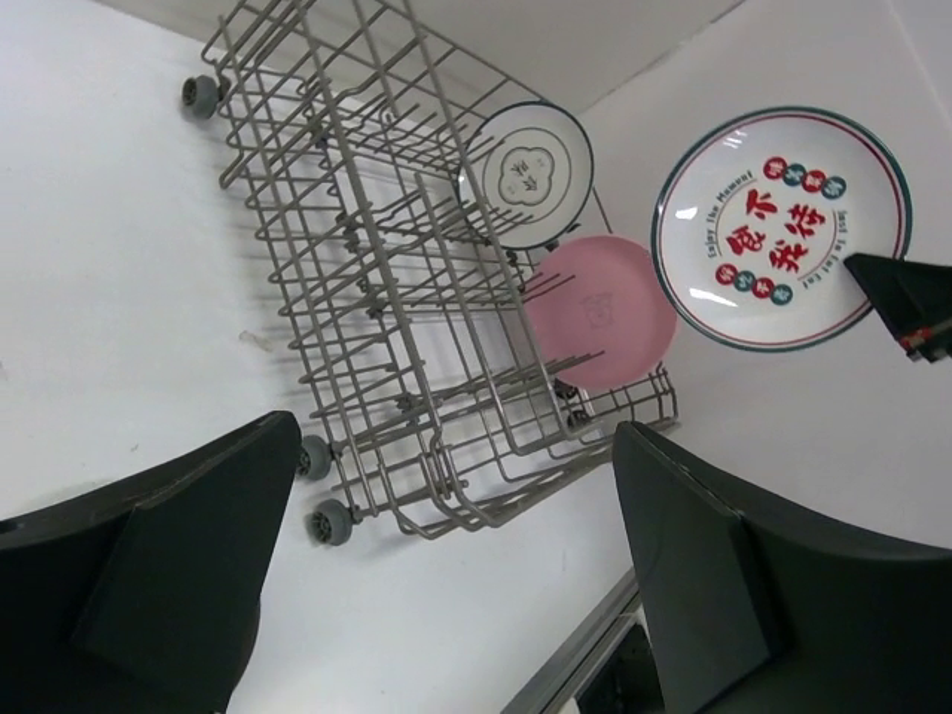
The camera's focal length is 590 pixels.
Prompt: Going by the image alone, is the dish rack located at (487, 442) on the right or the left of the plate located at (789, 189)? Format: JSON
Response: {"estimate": "left"}

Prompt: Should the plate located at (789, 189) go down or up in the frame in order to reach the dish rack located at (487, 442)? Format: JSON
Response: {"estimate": "down"}

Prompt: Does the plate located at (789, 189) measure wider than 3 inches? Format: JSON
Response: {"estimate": true}

